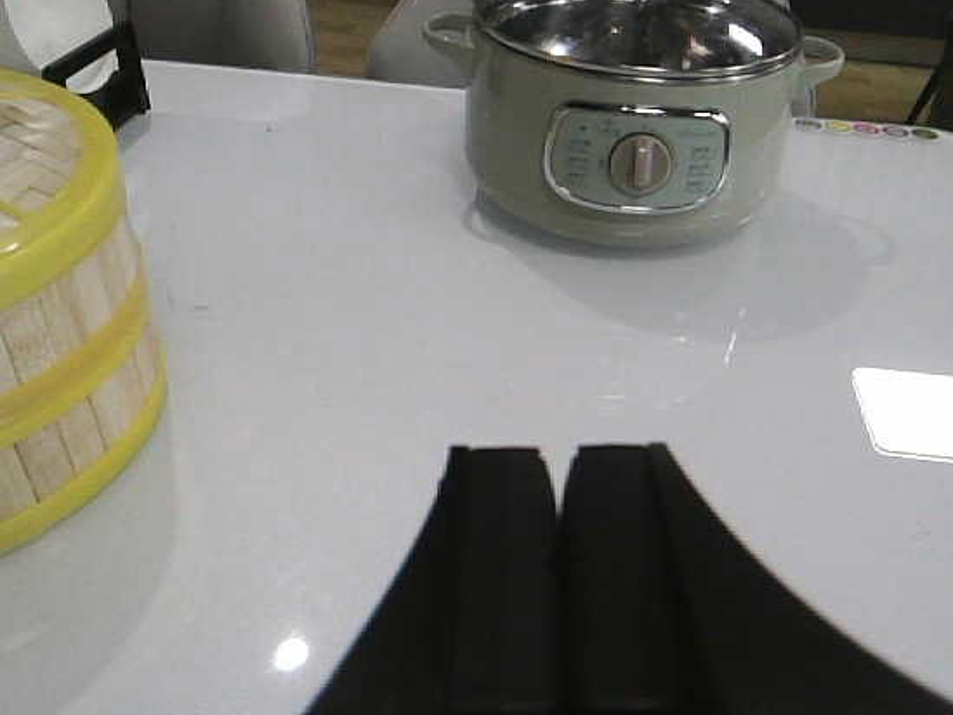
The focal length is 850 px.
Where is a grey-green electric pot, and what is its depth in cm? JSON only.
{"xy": [634, 82], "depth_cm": 52.5}
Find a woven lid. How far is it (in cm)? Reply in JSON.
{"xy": [59, 169], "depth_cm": 37.3}
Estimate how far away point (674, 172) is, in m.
0.547
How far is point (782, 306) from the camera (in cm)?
57.4
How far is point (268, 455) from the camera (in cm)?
43.2
